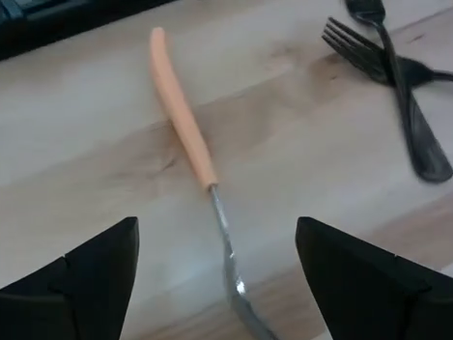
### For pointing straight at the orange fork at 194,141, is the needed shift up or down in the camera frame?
Up, in the image.

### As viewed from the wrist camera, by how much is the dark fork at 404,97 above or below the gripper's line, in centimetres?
Shift 4 cm up to line up.

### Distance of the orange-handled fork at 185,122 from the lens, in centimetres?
Roughly 17 cm from the viewpoint.

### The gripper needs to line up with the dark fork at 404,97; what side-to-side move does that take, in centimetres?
About 11 cm right, I think.

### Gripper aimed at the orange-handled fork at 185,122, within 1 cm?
No.

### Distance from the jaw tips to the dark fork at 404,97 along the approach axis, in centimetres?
Something like 9 cm.

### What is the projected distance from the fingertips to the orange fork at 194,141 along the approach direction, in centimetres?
7 cm forward.

